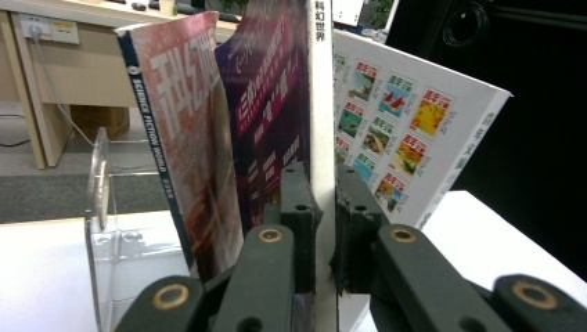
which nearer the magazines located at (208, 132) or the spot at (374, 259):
the spot at (374, 259)
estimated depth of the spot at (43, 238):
33 centimeters
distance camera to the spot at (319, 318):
8 centimeters
